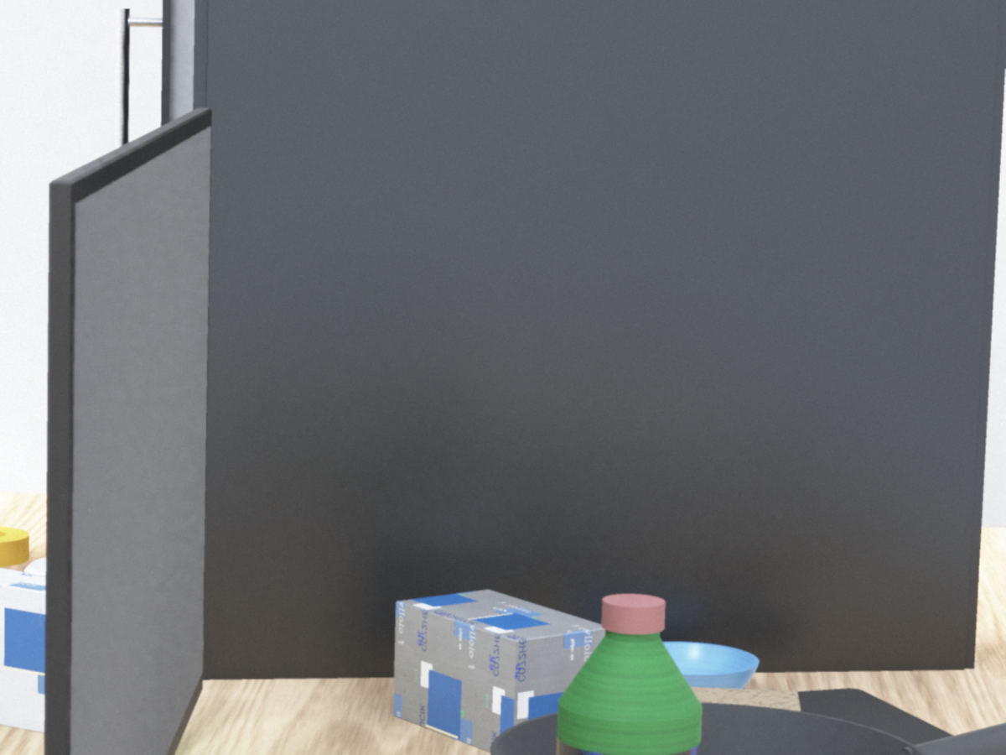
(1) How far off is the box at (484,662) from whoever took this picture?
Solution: 1.80 meters.
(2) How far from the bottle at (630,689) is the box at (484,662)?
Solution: 0.38 meters.
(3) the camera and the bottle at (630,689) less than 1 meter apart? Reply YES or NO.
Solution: NO.
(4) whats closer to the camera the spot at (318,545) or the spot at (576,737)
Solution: The spot at (576,737).
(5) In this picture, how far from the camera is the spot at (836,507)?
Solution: 2.01 meters.
